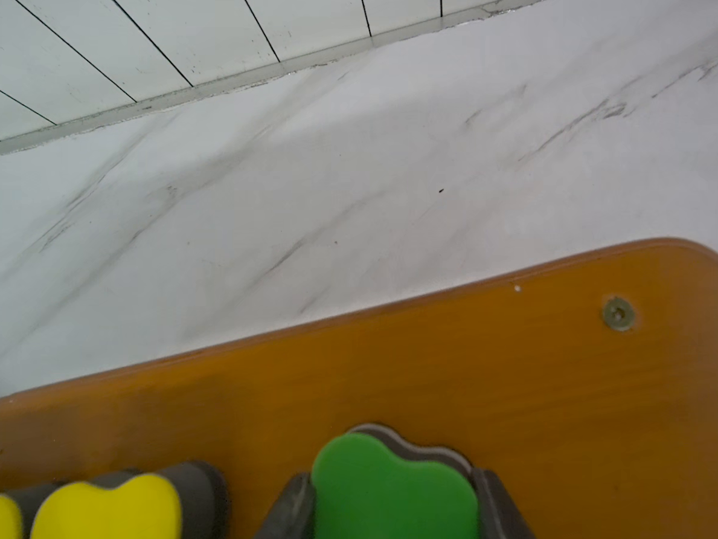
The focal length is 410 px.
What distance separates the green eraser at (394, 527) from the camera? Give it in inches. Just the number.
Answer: 3.1
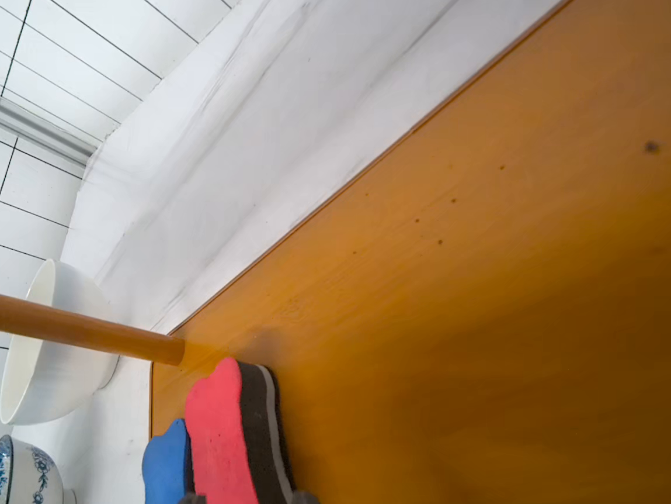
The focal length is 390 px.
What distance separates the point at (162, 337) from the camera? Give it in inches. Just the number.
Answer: 8.0
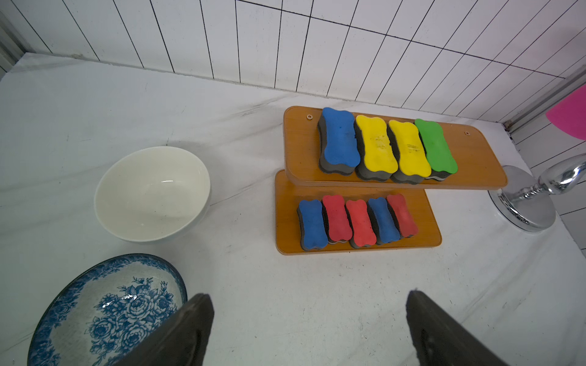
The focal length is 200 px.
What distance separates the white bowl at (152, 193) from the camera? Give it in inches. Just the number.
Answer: 11.5
